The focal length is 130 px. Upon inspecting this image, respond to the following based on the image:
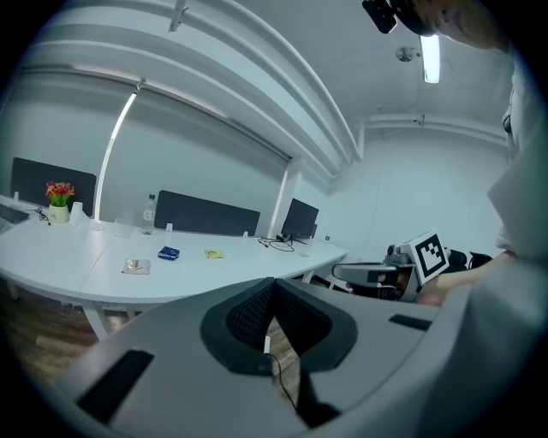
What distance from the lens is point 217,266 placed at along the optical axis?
52.6 cm

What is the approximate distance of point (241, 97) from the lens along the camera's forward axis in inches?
32.51

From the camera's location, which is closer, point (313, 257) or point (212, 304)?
point (212, 304)

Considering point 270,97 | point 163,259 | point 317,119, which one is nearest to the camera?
point 163,259

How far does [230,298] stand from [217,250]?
27.79 inches

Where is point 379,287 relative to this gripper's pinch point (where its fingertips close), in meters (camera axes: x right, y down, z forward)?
(0.163, 0.063, 0.048)

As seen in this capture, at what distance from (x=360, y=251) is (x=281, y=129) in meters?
2.036

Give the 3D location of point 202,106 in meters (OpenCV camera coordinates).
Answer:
(-0.609, -0.939, 0.820)

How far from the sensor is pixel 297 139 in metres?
1.432

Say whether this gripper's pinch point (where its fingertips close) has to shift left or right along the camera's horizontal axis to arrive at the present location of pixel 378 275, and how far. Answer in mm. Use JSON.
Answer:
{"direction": "right", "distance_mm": 148}

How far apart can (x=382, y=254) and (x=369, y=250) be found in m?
0.210

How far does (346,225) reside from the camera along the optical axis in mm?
1990

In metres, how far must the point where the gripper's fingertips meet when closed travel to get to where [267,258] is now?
0.719

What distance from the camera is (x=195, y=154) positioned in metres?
0.924

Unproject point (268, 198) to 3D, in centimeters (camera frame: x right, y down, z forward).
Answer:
(-6.6, -21.1, 156.2)

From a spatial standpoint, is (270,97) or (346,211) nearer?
(270,97)

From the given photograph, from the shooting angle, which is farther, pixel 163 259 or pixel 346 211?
pixel 346 211

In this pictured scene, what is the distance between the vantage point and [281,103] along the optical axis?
3.309 ft

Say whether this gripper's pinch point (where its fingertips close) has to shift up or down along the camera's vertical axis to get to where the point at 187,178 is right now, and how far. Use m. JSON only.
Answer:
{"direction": "up", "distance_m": 0.365}

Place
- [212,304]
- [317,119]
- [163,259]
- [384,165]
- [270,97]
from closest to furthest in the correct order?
[212,304]
[163,259]
[270,97]
[317,119]
[384,165]

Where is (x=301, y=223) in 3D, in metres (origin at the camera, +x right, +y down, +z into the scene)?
(0.313, 0.085, 1.426)

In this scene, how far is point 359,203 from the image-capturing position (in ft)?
6.286

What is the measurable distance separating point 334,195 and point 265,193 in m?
1.370

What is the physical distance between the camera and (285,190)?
5.314ft

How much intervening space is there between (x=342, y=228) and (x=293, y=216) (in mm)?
1229

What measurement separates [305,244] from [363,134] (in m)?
1.872

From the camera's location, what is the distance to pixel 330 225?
2.155m
